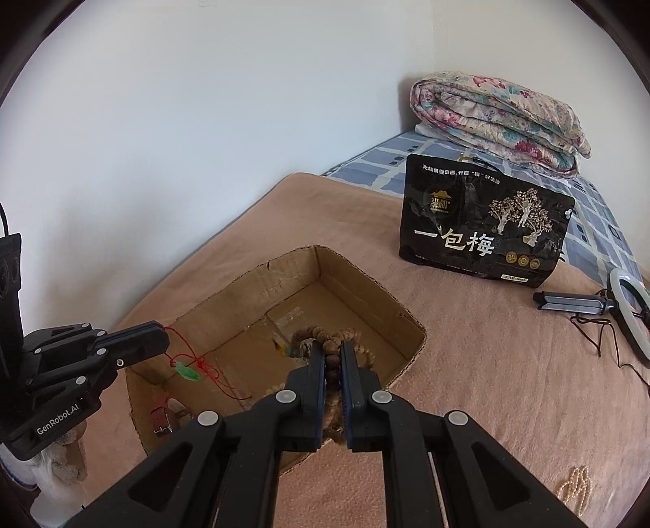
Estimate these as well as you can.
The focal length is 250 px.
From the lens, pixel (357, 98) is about 58.4 cm away.
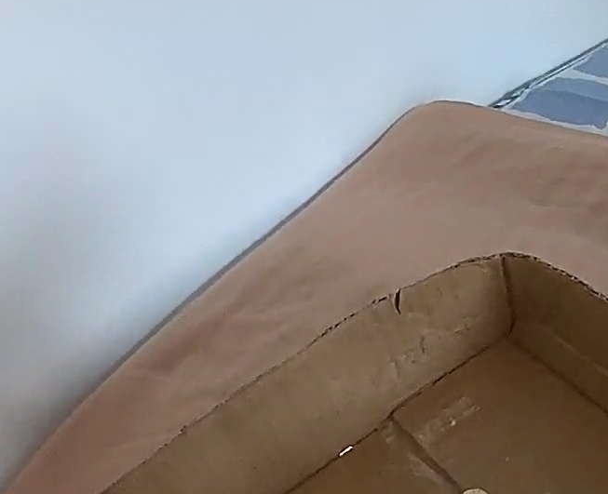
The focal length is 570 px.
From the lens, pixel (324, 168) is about 51.0 cm away.
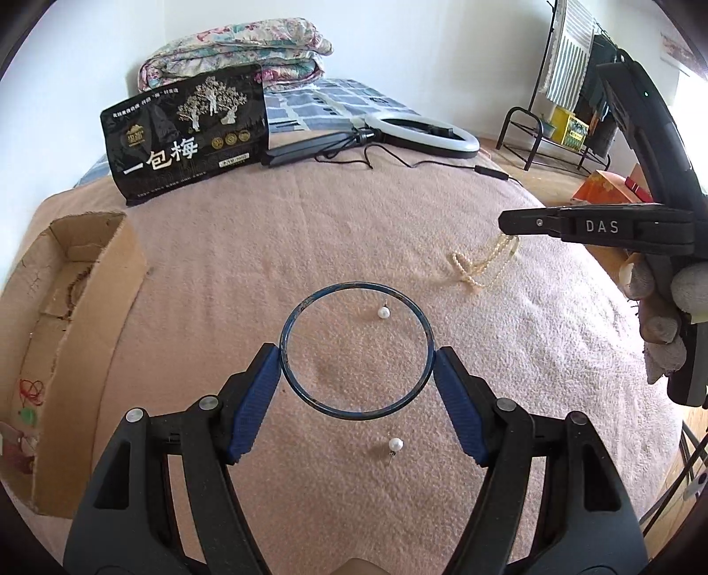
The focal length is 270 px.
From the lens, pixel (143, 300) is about 18.9 cm away.
